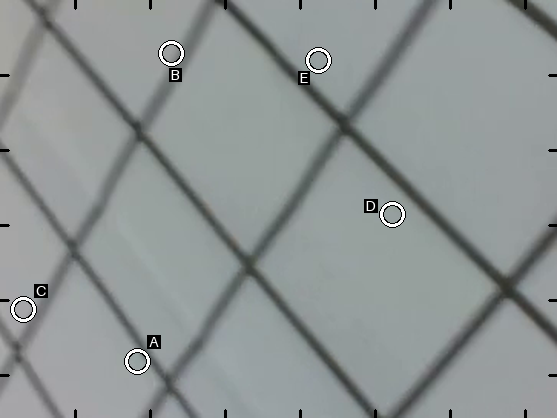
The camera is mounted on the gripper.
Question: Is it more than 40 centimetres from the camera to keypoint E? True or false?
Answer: False.

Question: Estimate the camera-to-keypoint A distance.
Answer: Depth: 20.6 centimetres.

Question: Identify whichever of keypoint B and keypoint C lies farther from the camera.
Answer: Keypoint C is further away.

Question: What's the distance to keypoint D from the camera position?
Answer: Approximately 16.7 centimetres.

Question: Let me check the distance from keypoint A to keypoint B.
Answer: Approximately 6.7 centimetres.

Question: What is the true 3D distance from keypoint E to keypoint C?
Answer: 10.2 centimetres

